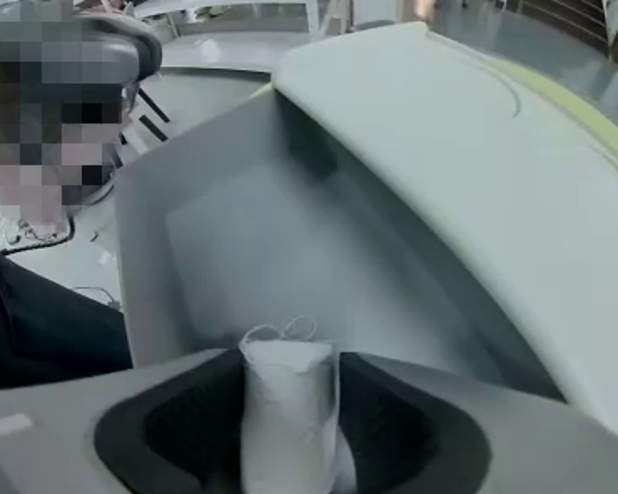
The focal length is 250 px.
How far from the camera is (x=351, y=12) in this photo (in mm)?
1296

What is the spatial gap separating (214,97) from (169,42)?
1.406 m

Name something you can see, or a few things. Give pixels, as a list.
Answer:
- small white pouch (289,414)

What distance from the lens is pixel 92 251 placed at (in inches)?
44.14

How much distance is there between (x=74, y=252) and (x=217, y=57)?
1.716m

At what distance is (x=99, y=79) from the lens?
0.320ft

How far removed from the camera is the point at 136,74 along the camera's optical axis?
0.107 meters

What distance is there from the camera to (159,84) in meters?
1.843

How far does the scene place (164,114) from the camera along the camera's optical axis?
1511 millimetres

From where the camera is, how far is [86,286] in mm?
1040

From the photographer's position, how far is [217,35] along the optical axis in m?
1.817

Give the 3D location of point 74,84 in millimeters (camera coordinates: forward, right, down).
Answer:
(91, -131, -90)

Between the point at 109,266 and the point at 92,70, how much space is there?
1351 millimetres

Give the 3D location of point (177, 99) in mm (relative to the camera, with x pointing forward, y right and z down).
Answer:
(1662, -1035, -1171)

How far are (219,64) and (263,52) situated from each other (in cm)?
34.1
